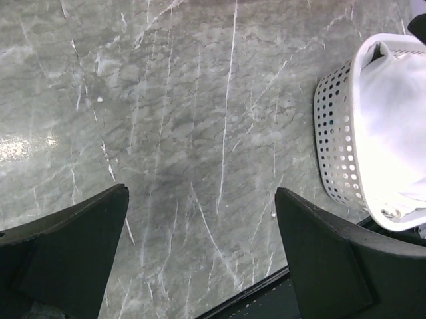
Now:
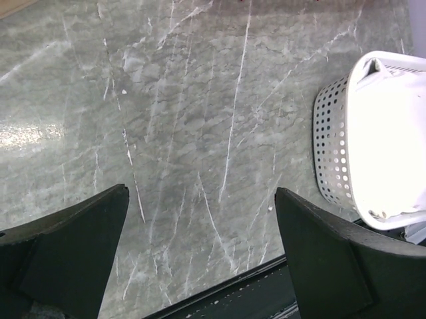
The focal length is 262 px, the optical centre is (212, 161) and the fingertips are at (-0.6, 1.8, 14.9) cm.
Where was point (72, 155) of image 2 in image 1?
[44, 177]
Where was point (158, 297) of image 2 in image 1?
out of view
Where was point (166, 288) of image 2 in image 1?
[164, 313]
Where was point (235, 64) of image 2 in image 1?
[224, 58]
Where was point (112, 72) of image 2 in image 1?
[84, 77]
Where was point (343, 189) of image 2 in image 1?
[352, 188]
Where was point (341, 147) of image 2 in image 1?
[347, 143]
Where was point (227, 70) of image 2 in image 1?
[215, 67]
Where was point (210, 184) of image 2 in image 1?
[205, 195]
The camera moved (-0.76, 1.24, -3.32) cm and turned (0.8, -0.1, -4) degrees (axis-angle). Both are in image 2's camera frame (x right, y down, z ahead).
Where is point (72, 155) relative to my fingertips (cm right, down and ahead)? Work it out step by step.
Match in image 1: (44, 177)
Lens distortion: small
Corrected for the turn = (44, 177) rotated by (-0.8, 0.1, 4) degrees = (44, 169)
Disparity in x = 44 − 72 = -28 px
Pixels from centre = 44 − 212 = -168 px
Depth = (focal length × move right − pixels from centre × move ahead) ÷ disparity = (262 × (-0.76) − (-168) × (-3.32)) ÷ (-28) = (-199.12 − 557.76) ÷ (-28) = -756.88 ÷ (-28) = 27.0 cm
Right of the camera ≈ -14.6 cm
Down from the camera ≈ -0.6 cm
Offset = (right, down, depth) − fingertips = (-14.6, -0.6, 27.0) − (-0.6, 1.8, 14.9) = (-14.0, -2.4, 12.1) cm
Would the fingertips close on that exact spot? no
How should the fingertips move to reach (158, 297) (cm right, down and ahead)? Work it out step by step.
Match in image 1: out of view, so can't triangulate
Depth by eye ≈ 30.2 cm
Right of the camera ≈ -6.2 cm
Down from the camera ≈ 15.9 cm
Offset = (right, down, depth) − fingertips = (-6.2, 15.9, 30.2) − (-0.6, 1.8, 14.9) = (-5.6, 14.1, 15.3) cm
Would the fingertips close on that exact spot? no
